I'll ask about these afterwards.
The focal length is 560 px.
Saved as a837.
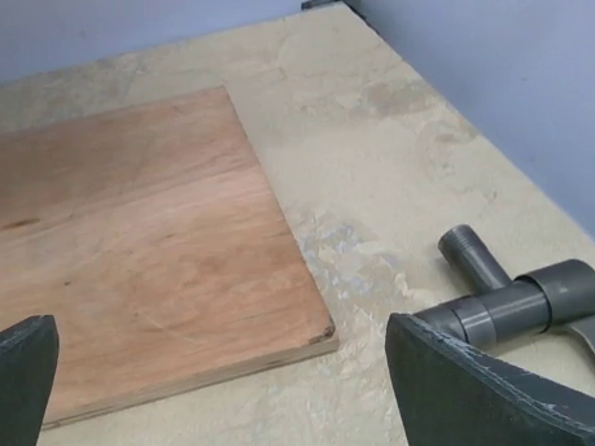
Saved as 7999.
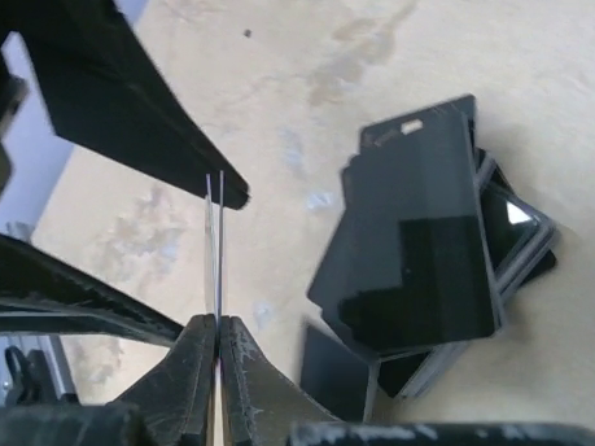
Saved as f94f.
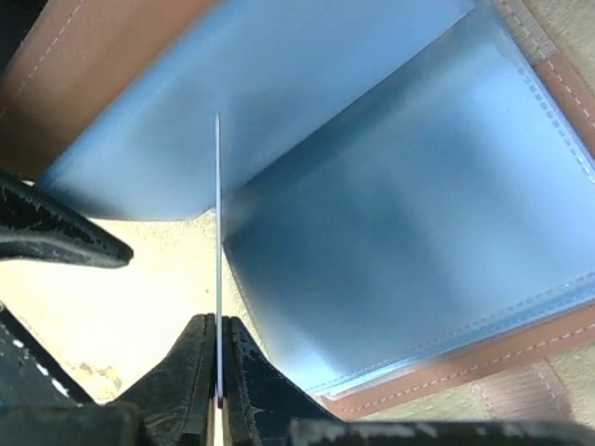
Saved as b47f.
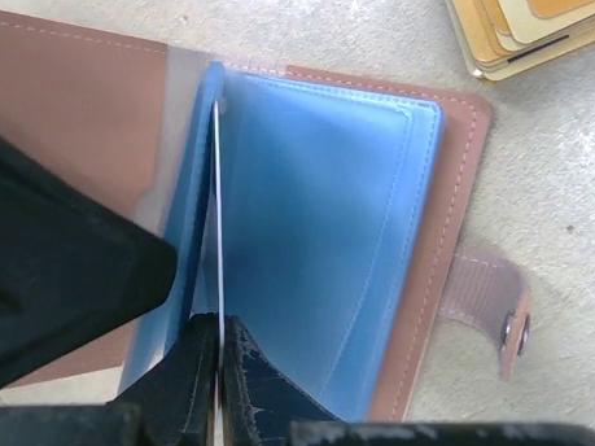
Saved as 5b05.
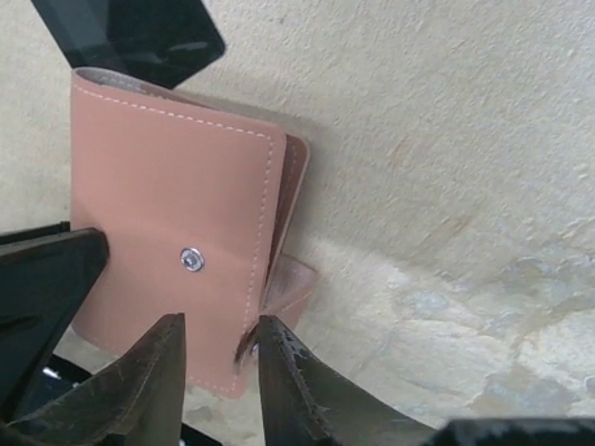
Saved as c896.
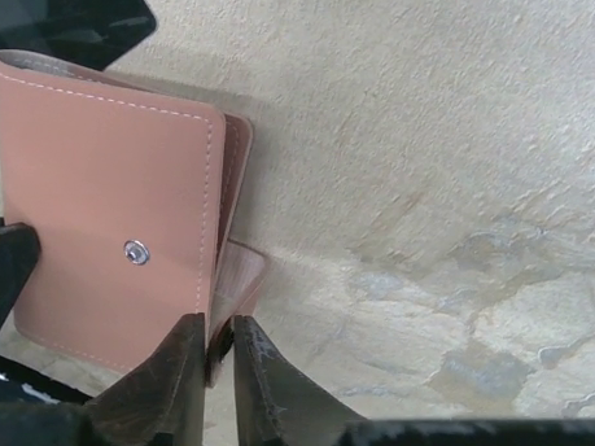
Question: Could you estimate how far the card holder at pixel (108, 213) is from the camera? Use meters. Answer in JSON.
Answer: {"estimate_m": 0.164}

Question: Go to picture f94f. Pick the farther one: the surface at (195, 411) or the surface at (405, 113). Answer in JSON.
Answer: {"estimate": "surface at (405, 113)"}

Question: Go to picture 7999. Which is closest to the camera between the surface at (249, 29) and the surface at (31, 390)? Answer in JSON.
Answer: {"estimate": "surface at (249, 29)"}

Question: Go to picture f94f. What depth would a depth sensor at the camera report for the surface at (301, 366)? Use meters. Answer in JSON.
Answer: {"estimate_m": 0.165}

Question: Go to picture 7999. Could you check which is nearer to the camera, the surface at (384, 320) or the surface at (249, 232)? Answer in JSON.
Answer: {"estimate": "surface at (384, 320)"}

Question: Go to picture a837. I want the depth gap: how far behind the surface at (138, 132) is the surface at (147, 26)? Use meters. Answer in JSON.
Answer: {"estimate_m": 0.092}

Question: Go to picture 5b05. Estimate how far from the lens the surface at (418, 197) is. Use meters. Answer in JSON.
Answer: {"estimate_m": 0.168}

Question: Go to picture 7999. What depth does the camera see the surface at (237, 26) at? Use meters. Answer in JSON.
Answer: {"estimate_m": 0.395}

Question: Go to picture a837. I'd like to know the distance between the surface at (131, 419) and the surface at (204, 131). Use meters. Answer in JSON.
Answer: {"estimate_m": 0.199}

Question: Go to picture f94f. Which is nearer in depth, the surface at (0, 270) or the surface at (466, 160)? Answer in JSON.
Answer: {"estimate": "surface at (466, 160)"}

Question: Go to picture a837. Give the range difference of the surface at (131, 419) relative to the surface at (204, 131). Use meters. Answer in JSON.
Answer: {"estimate_m": -0.128}

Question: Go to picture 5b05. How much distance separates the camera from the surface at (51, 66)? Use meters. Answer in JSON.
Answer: {"estimate_m": 0.186}

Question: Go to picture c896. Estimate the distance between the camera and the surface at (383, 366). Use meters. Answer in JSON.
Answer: {"estimate_m": 0.188}

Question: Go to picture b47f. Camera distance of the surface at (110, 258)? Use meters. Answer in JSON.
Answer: {"estimate_m": 0.103}

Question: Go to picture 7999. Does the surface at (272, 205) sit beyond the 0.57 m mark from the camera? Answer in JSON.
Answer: {"estimate": false}

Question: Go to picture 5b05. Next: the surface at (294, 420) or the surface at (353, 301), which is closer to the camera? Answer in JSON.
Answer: {"estimate": "surface at (294, 420)"}

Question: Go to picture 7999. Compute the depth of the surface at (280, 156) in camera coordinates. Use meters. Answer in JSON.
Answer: {"estimate_m": 0.330}

